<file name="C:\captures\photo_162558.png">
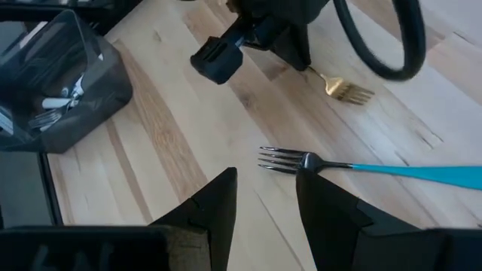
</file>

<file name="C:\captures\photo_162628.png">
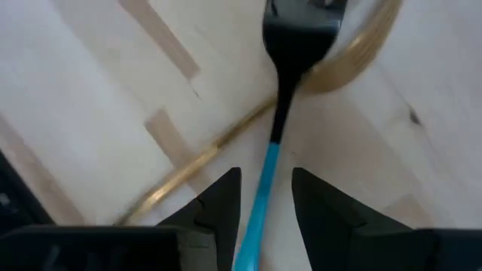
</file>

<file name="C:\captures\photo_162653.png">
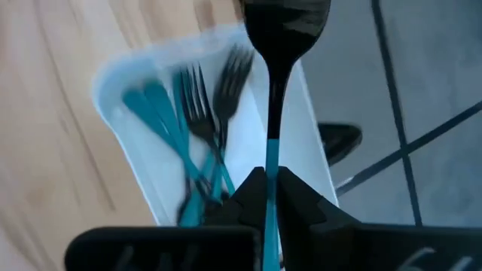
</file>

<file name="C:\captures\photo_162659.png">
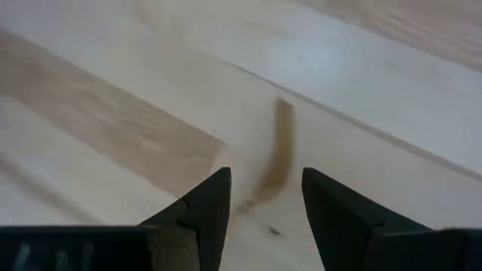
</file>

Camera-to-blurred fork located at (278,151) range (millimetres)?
141 millimeters
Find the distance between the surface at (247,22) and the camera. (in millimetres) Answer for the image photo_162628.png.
103 millimeters
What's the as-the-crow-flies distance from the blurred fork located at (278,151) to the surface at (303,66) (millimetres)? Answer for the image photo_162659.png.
49 millimeters
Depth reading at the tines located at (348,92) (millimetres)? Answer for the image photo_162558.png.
264 millimeters
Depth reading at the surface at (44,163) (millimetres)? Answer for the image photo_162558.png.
410 millimeters
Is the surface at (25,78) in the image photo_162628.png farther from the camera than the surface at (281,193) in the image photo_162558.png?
no
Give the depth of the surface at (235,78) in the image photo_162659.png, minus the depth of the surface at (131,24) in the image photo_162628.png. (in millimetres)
27 millimeters
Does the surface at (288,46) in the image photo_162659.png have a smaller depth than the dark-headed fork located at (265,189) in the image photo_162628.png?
no
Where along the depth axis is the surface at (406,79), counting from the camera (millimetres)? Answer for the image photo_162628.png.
92 millimeters
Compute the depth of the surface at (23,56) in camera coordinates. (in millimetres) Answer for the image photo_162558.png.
378 millimeters
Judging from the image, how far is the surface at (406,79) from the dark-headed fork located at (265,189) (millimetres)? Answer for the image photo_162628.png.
70 millimeters
